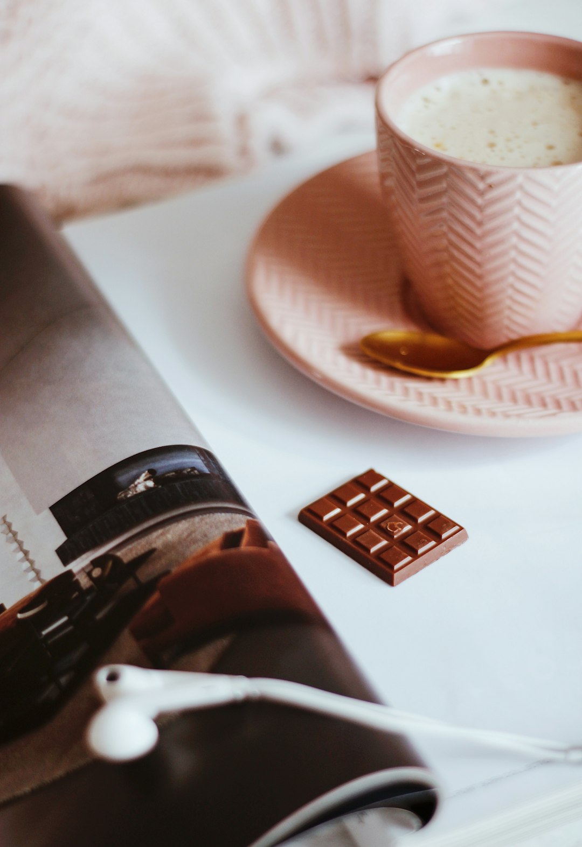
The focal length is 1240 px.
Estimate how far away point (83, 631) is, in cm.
30.2
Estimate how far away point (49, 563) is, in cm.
32.2
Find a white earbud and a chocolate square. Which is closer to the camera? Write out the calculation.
White earbud: at (149, 702), depth ≈ 27.1 cm
Chocolate square: at (382, 526), depth ≈ 33.9 cm
Compare the depths: 27.1 < 33.9
Closer to the camera: white earbud
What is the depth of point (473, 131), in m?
0.392
